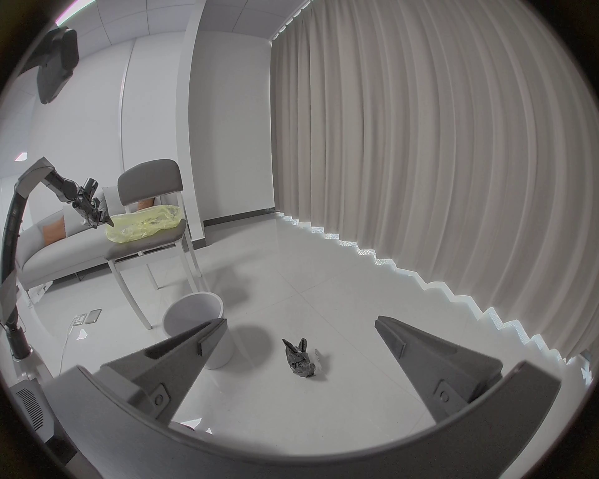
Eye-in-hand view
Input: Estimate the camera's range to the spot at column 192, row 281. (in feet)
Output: 2.2 feet
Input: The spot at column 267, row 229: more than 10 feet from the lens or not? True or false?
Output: False
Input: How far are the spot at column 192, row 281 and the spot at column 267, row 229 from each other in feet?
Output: 4.2 feet
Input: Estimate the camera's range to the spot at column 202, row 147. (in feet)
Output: 5.6 feet
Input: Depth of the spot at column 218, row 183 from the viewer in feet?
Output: 6.5 feet
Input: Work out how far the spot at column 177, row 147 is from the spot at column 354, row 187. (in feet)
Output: 5.1 feet
